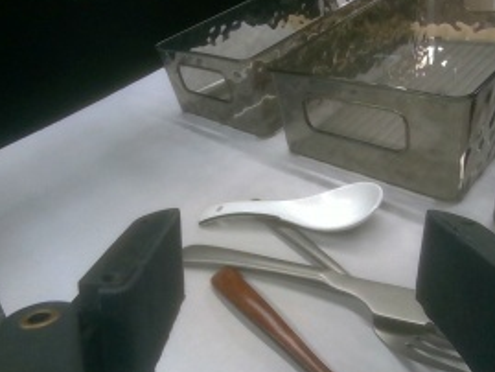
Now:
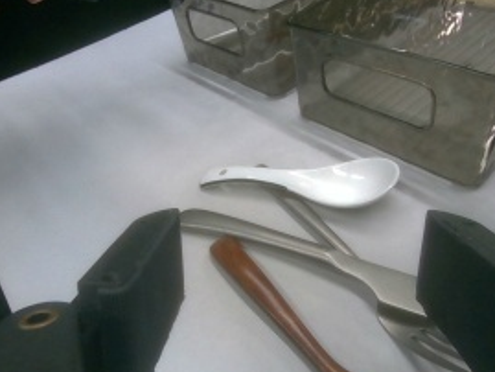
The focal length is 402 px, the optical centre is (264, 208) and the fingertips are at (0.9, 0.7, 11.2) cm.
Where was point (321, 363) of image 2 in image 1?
out of view
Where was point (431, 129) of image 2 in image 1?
[408, 152]
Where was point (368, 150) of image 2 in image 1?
[354, 176]
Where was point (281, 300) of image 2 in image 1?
[281, 322]
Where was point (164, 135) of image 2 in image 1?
[163, 180]
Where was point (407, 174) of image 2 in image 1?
[392, 195]
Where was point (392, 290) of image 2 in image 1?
[386, 302]
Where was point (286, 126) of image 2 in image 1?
[276, 162]
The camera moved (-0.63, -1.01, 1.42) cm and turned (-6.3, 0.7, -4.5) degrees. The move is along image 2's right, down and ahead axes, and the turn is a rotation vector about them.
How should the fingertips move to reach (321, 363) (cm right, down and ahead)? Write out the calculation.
Same point in image 1: out of view, so can't triangulate
Estimated depth ≈ 18.0 cm
Right of the camera = (x - centre x) × depth / focal length = (321 - 264) × 18.0 / 402 = 2.6 cm
Down from the camera = (y - centre y) × depth / focal length = (363 - 208) × 18.0 / 402 = 6.9 cm
Offset = (right, down, depth) - fingertips = (2.6, 6.9, 18.0) - (0.9, 0.7, 11.2) = (1.7, 6.2, 6.8) cm
Between the fingers? no
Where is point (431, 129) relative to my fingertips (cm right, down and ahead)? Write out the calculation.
Same point in image 1: (408, 152)
Lens distortion: small
Without the rotation = (408, 152) rotated by (6.3, -0.7, 4.5) degrees = (411, 118)
Disparity in x = 411 - 431 = -20 px
Pixels from centre = 411 - 264 = 147 px
Depth = (focal length × move right - pixels from centre × move ahead) / disparity = (402 × (-0.63) - 147 × 1.42) / (-20) = (-253.26 - 208.74) / (-20) = -462 / (-20) = 23.1 cm
Right of the camera = (x - centre x) × depth / focal length = (431 - 264) × 23.1 / 402 = 9.6 cm
Down from the camera = (y - centre y) × depth / focal length = (129 - 208) × 23.1 / 402 = -4.5 cm
Offset = (right, down, depth) - fingertips = (9.6, -4.5, 23.1) - (0.9, 0.7, 11.2) = (8.7, -5.2, 11.9) cm
Between the fingers? no
